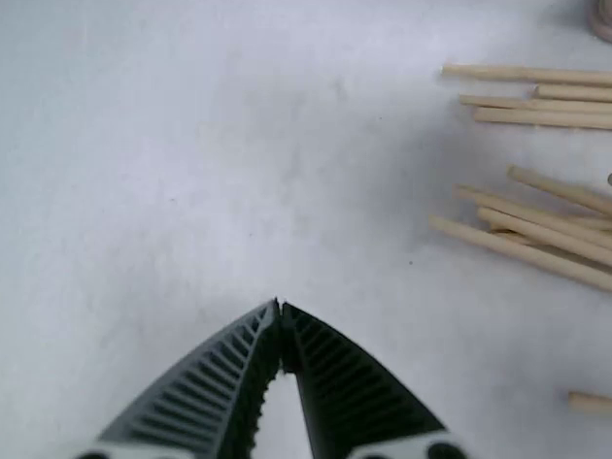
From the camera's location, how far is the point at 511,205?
168mm

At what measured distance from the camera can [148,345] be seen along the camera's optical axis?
0.603ft

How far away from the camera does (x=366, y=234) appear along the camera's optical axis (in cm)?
17.8

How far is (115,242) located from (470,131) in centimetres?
16.2

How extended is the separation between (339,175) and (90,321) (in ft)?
0.413

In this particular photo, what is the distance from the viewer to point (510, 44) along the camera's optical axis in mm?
189

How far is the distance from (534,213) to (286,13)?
14.7 cm

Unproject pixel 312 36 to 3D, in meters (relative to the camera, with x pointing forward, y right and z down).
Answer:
(0.211, 0.003, -0.092)

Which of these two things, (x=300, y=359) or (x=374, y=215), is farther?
(x=374, y=215)

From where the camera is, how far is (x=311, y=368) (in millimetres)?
106

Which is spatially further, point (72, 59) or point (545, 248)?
point (72, 59)

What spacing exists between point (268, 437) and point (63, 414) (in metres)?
0.089

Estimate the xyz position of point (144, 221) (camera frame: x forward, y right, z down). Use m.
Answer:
(0.201, -0.074, -0.004)

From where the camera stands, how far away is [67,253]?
20.5 centimetres

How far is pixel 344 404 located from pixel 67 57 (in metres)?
0.241

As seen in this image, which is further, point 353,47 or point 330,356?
point 353,47

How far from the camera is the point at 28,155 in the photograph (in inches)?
8.91

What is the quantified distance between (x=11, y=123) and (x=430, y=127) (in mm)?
218

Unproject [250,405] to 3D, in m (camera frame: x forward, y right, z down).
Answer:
(0.098, -0.012, 0.039)

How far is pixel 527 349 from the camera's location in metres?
0.156

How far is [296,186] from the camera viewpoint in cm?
19.0

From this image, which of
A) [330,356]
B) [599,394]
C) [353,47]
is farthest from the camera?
[353,47]

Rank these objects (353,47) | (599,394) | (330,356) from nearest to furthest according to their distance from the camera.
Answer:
(330,356) < (599,394) < (353,47)
